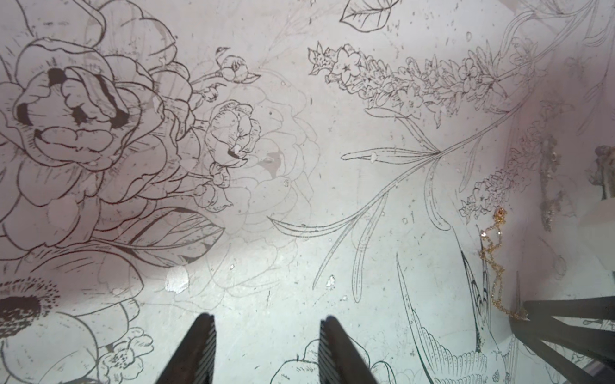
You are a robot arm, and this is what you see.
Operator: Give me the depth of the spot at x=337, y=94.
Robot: 18.3cm, roughly.
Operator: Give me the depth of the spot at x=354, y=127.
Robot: 19.1cm, roughly.
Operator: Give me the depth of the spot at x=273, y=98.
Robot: 16.4cm, roughly.
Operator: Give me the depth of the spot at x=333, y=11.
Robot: 17.7cm, roughly.
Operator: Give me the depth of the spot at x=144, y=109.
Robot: 13.3cm, roughly.
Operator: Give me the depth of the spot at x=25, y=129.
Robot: 11.2cm, roughly.
